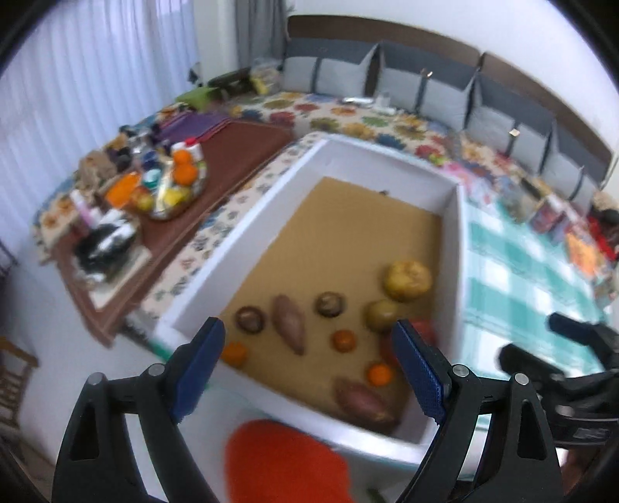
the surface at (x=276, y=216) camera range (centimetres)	38.0
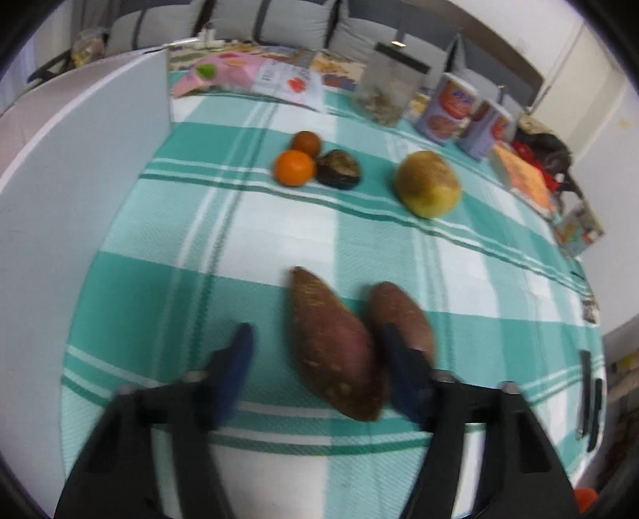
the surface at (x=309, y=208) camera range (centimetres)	19.0
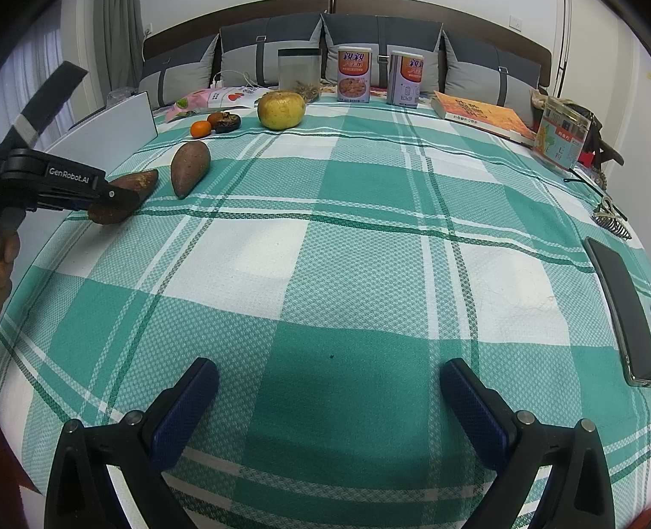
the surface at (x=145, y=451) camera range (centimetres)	4.5
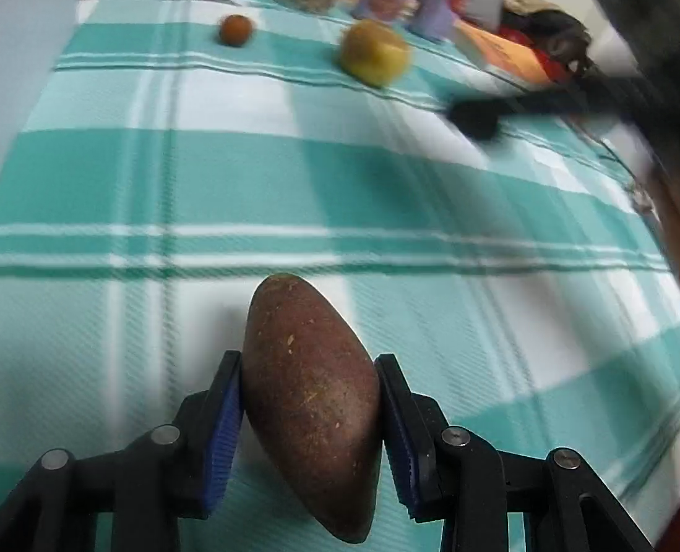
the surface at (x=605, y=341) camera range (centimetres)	23.7
